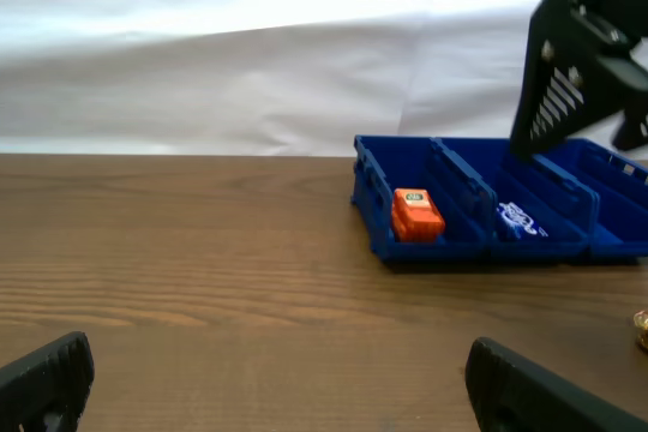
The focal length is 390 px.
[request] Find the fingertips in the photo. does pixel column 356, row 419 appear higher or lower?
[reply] lower
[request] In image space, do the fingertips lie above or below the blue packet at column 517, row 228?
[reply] below
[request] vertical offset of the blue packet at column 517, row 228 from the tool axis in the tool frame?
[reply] down 11.0 cm
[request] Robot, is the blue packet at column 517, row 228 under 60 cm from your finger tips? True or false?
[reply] true
